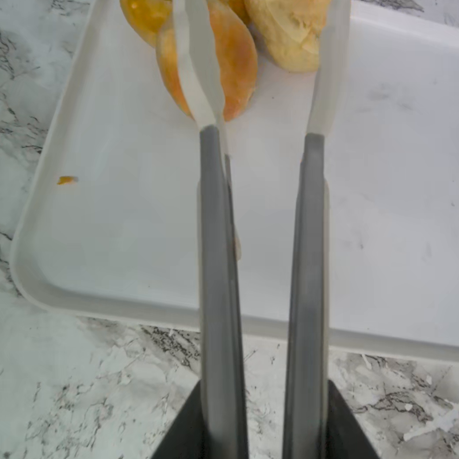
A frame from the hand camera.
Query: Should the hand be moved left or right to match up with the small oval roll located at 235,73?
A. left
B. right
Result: A. left
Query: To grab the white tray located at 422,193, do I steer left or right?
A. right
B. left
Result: A. right
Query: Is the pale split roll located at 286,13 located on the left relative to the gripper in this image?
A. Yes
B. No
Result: B. No
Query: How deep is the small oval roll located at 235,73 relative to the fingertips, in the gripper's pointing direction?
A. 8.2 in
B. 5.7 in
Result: B. 5.7 in
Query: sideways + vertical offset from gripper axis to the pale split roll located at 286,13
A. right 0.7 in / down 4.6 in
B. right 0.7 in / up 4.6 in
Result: B. right 0.7 in / up 4.6 in
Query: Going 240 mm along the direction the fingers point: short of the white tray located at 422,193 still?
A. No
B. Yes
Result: A. No
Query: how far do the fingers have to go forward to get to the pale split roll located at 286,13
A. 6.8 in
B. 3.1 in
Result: A. 6.8 in
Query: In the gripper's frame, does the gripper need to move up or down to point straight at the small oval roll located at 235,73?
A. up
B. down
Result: A. up
